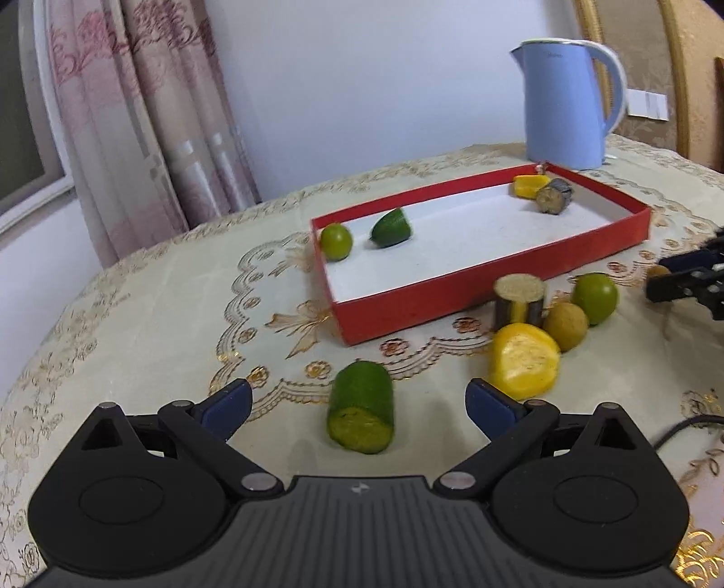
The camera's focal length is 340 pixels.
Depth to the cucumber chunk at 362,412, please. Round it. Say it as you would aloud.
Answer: fifteen centimetres
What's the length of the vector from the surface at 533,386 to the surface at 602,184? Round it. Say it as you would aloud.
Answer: twenty-eight centimetres
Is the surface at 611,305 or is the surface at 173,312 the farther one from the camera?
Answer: the surface at 173,312
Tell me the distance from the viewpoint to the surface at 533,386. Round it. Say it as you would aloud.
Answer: sixteen centimetres
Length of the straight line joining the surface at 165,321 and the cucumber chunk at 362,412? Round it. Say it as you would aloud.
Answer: twenty-seven centimetres
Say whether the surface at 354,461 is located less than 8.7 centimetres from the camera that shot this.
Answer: no
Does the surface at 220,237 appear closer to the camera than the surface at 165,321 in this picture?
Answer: no
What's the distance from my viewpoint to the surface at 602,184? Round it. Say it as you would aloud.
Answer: twenty-nine centimetres
